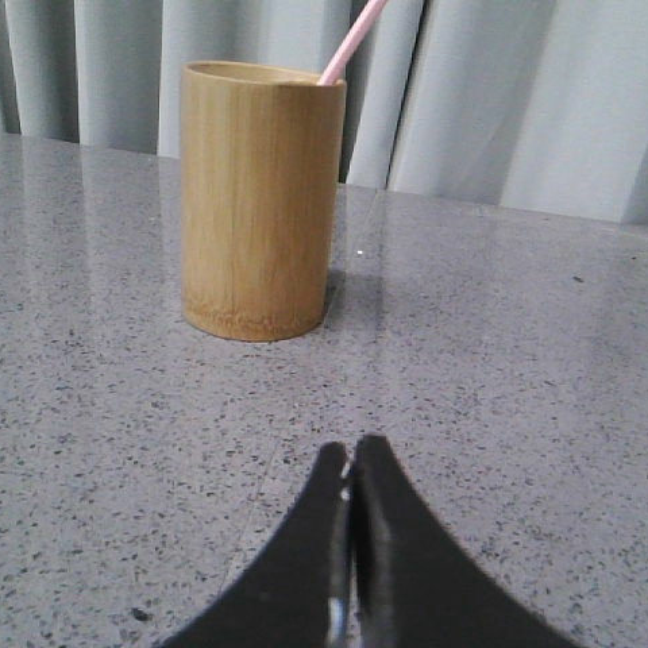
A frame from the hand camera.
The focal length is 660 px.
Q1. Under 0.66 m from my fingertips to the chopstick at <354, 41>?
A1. yes

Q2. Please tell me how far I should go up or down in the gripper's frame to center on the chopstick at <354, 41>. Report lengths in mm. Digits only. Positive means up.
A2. 79

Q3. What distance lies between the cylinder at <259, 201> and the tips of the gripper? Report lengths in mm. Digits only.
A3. 215

